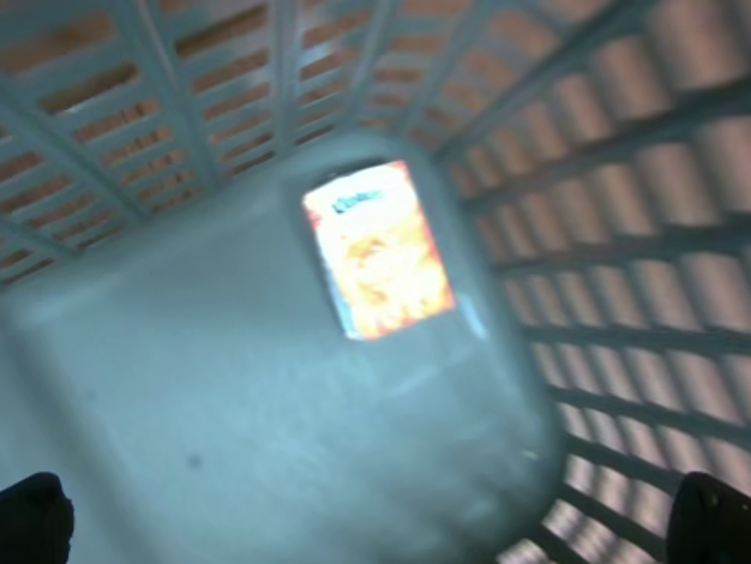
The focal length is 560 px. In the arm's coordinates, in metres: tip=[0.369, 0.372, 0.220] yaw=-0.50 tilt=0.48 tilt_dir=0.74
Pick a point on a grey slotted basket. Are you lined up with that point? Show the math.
Grey slotted basket: at (662, 314)
Spot straight below the gripper: (279, 376)
Gap right in the image ≈ 0.125 m
Gap up in the image ≈ 0.033 m
Image right, in the arm's axes = (cos(yaw), sin(yaw)) = (cos(-0.50), sin(-0.50)) = (0.878, -0.479)
Image up, in the arm's axes = (-sin(yaw), cos(yaw)) = (0.479, 0.878)
Move = gap right × image right + gap up × image up = 0.125 × (0.878, -0.479) + 0.033 × (0.479, 0.878) = (0.126, -0.031) m
Target = tip + move = (0.369, 0.372) + (0.126, -0.031) = (0.495, 0.341) m
Length of the move = √(0.126² + (-0.031)²) = 0.130 m
Lined up (within 0.02 m)? 0.130 ≥ 0.02, so no
